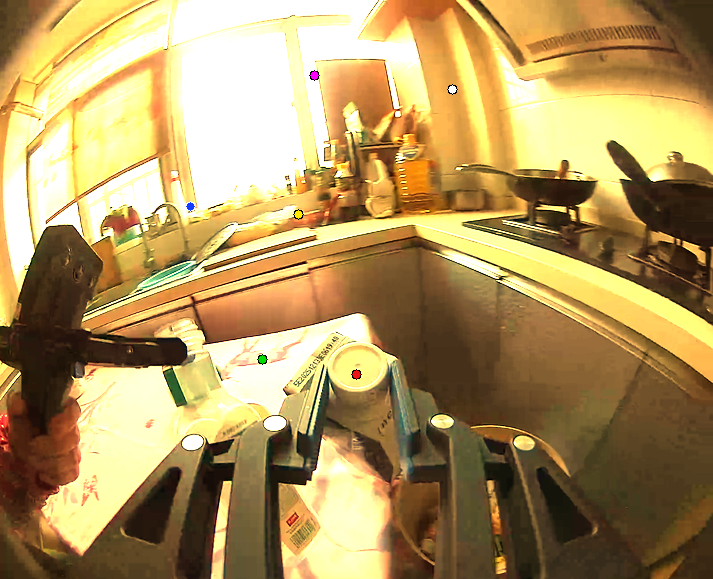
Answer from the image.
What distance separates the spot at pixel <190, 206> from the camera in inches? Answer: roughly 45.7 inches
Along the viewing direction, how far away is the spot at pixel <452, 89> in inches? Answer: roughly 36.1 inches
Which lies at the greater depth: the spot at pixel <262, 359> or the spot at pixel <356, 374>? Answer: the spot at pixel <262, 359>
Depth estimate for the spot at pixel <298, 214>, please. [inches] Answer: roughly 44.1 inches
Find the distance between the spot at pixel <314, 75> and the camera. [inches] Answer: roughly 42.6 inches
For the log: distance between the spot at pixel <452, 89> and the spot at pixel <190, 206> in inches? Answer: roughly 55.9 inches
